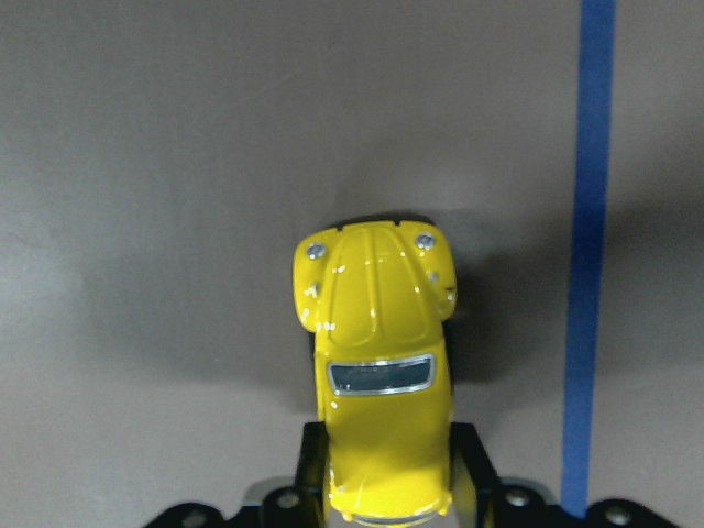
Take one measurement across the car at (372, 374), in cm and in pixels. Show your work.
Physical span ≈ 4.0 cm
Edges: (314, 380), (449, 368)
Span in pixels = sqrt((449 - 314)^2 + (380 - 368)^2) = 136 px
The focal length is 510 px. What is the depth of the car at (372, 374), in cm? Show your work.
Depth = focal length * physical span / span in pixels = 510 * 4.0 / 136 = 15.0 cm
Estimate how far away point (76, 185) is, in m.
0.16
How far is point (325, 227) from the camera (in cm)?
16.2
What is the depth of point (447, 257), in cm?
15.2
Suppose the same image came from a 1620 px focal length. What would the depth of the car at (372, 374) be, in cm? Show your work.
Depth = focal length * physical span / span in pixels = 1620 * 4.0 / 136 = 47.6 cm
